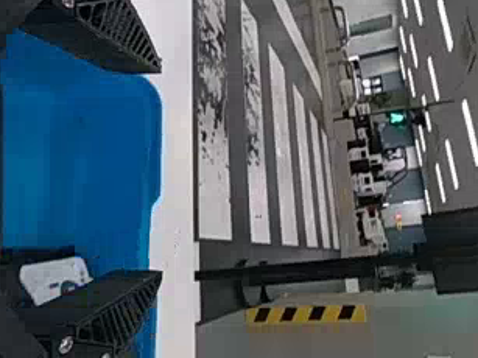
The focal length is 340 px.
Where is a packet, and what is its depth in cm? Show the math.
Position in the image: (52, 279)
Edges: (26, 287), (85, 264)
Span in pixels = √((85 - 26)² + (287 - 264)²) = 63 px
Actual span ≈ 4.9 cm
Distance = focal length × actual span / span in pixels = 340 × 4.9 / 63 = 26.4 cm
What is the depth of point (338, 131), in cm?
747.1
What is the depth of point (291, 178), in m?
3.896
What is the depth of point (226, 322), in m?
2.025
